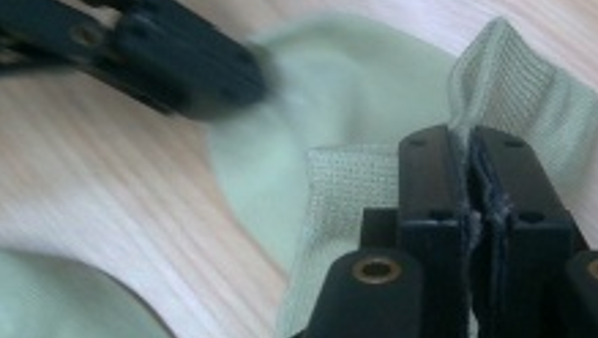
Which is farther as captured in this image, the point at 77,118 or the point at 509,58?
the point at 77,118

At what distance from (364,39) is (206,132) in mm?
55

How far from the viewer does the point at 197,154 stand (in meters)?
0.182

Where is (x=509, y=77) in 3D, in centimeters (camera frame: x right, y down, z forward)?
(4.7, -2.0, 12.7)

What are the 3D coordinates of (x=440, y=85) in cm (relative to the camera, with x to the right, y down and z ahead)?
(4.2, -2.5, 17.0)

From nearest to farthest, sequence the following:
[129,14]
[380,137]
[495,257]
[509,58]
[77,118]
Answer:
1. [495,257]
2. [509,58]
3. [129,14]
4. [380,137]
5. [77,118]

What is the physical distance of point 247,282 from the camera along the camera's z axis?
16.7 cm

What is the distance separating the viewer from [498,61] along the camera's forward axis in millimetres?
127

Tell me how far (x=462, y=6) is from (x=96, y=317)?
5.45 inches

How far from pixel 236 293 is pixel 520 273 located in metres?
0.105

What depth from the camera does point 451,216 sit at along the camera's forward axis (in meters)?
0.078

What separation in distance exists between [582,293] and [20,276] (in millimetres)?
157

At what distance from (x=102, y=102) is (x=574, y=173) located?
14.1cm

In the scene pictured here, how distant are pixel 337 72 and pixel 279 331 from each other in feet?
0.244

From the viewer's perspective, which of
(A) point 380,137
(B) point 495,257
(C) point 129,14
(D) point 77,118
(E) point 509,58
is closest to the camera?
(B) point 495,257

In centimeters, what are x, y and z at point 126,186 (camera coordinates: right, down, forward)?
(-4.8, 0.5, 18.3)

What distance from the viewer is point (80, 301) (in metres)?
0.174

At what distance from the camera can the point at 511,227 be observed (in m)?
0.074

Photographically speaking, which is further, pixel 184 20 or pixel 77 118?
pixel 77 118

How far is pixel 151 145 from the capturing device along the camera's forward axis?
185 millimetres

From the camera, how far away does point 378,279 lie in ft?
0.235

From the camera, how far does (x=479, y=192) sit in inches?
3.52
